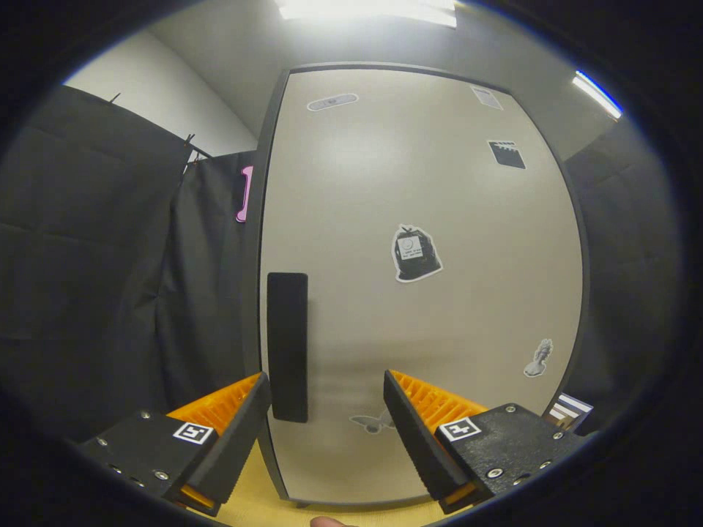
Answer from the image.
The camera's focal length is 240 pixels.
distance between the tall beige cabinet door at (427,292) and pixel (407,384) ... 9 cm
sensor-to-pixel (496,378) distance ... 17 cm
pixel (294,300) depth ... 16 cm
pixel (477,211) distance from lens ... 19 cm
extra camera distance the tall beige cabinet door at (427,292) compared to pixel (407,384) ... 7 cm
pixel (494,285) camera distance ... 19 cm
